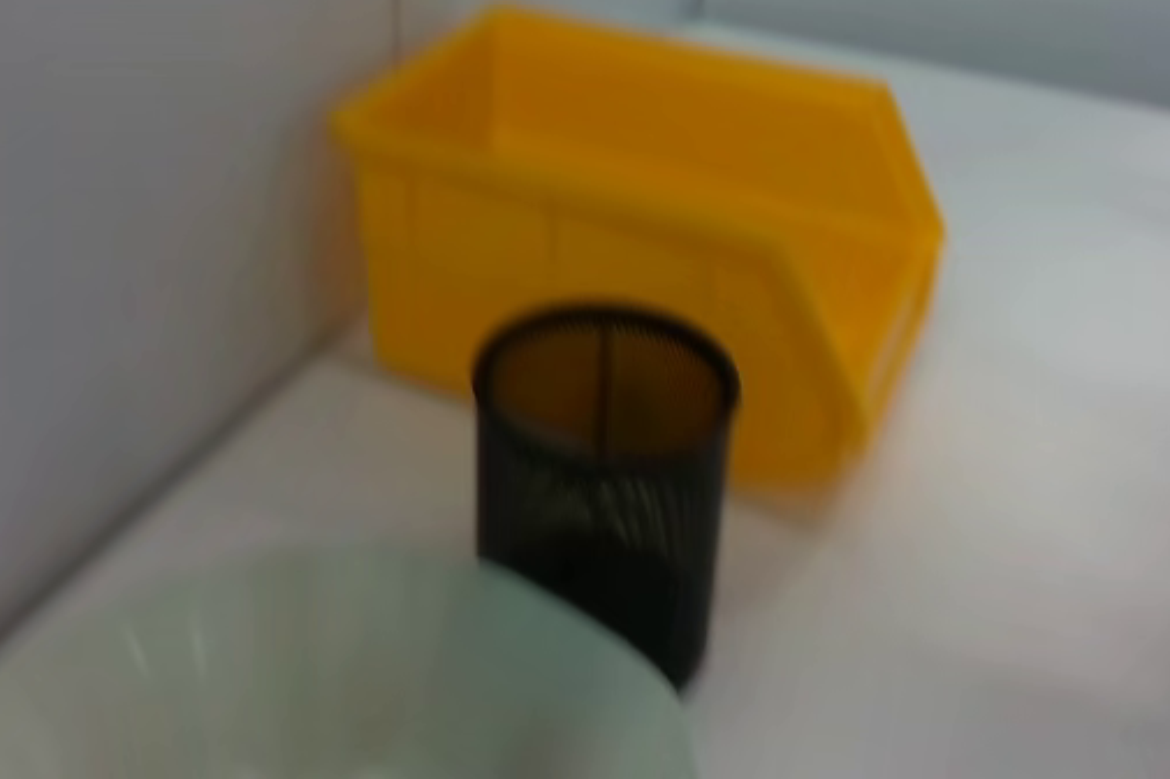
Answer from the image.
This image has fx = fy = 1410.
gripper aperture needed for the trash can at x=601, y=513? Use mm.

74

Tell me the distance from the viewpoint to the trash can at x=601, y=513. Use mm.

411

